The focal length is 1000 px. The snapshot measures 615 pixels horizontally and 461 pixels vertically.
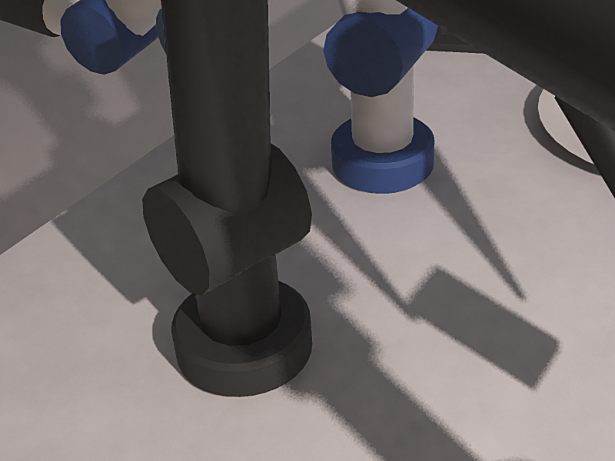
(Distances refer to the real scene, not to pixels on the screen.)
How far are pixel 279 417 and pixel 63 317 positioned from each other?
217mm

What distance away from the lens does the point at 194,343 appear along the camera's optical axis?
74.6 centimetres

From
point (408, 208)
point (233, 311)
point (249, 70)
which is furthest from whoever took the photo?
point (408, 208)

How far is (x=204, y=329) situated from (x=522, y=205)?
334 millimetres

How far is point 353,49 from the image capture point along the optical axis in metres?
0.863

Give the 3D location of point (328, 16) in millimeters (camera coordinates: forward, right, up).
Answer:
(3327, 70, 713)

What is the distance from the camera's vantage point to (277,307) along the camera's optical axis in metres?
0.748

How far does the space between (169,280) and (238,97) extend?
0.962 feet

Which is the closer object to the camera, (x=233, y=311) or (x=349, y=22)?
(x=233, y=311)

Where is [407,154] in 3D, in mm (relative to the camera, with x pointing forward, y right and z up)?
(929, 93, 71)

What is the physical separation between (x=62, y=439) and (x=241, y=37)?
0.332 metres

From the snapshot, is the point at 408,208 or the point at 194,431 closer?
the point at 194,431

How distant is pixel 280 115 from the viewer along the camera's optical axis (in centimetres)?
106.3

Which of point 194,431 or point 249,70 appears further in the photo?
point 194,431

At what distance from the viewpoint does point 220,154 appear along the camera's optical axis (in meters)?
0.629

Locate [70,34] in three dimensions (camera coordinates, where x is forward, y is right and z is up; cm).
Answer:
(100.2, -23.8, 19.7)

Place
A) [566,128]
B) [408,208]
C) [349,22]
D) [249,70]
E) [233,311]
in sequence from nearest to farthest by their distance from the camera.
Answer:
[249,70], [233,311], [349,22], [408,208], [566,128]

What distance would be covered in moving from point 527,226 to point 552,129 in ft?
0.448

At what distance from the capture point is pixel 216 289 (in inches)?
27.94

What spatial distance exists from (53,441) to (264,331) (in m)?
0.172

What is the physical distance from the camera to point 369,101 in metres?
0.903

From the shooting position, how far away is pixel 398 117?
0.913 meters

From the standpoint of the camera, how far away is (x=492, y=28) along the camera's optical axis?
1.231 feet
